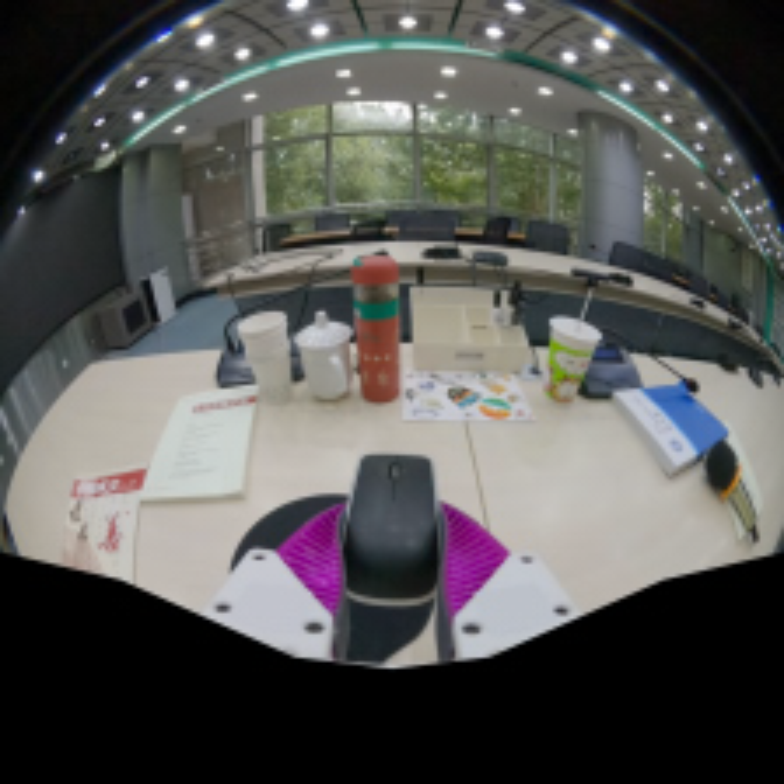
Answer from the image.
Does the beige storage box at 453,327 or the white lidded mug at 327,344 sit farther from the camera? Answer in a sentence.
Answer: Ranking the beige storage box at 453,327 and the white lidded mug at 327,344 by depth, the farther comes out as the beige storage box.
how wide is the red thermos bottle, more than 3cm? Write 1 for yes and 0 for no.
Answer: 1
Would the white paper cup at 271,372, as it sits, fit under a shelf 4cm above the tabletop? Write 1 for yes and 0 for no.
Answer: 0
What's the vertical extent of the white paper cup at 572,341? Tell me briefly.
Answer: The white paper cup at 572,341 stands 13.4cm high.
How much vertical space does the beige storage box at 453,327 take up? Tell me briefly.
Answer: The beige storage box at 453,327 rises 11.0cm from the tabletop.
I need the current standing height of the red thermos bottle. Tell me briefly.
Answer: The red thermos bottle rises 21.8cm from the tabletop.
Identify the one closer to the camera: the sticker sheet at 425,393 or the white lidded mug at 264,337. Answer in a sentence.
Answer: In this photo, of the sticker sheet at 425,393 and the white lidded mug at 264,337, the one closer to the camera is the white lidded mug.
